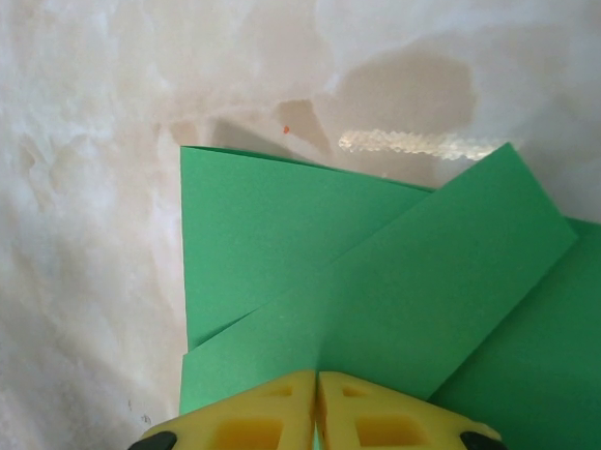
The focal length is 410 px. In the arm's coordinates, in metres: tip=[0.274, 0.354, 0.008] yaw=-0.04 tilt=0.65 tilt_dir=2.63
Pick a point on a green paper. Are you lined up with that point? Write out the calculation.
Green paper: at (385, 316)
Where the gripper would land if lowered straight down: (322, 387)
Offset right in the picture: about 0.018 m
Offset up in the picture: about 0.023 m
Picture right, in the arm's axes = (cos(yaw), sin(yaw)) = (cos(-0.04), sin(-0.04)) = (0.999, -0.040)
Picture up, in the arm's axes = (-sin(yaw), cos(yaw)) = (0.040, 0.999)
Move = offset right * picture right + offset up * picture up = 0.018 * (0.999, -0.040) + 0.023 * (0.040, 0.999) = (0.019, 0.022) m
New position = tip + move = (0.274, 0.354) + (0.019, 0.022) = (0.293, 0.376) m
Distance to move = sqrt(0.019^2 + 0.022^2) = 0.029 m
Lined up (within 0.02 m)? 0.029 >= 0.02, so no
